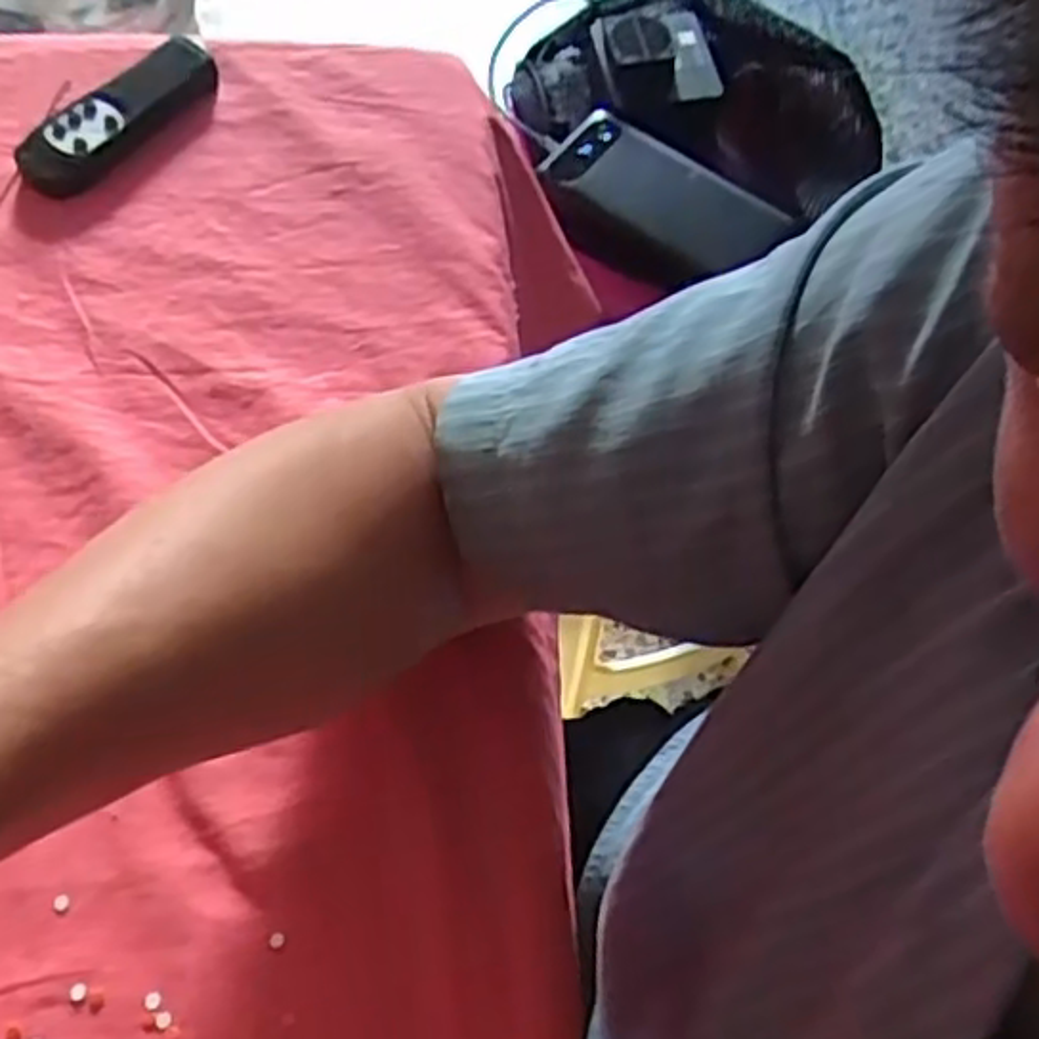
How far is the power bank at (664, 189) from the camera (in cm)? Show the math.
Edge pixels: (556, 146), (753, 261)
Physical size parallel to the image plane ≈ 14.1 cm
Size in the image = √((753 − 556)² + (261 − 146)²) = 228 px
Focal length ≈ 1110 px
Depth = focal length × physical size ÷ size in the image = 1110 × 14.1 ÷ 228 = 68.6 cm
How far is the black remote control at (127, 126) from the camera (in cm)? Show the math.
Edge pixels: (26, 185), (204, 47)
Physical size parallel to the image plane ≈ 11.4 cm
Size in the image = √((204 − 26)² + (185 − 47)²) = 225 px
Depth = focal length × physical size ÷ size in the image = 1110 × 11.4 ÷ 225 = 56.2 cm
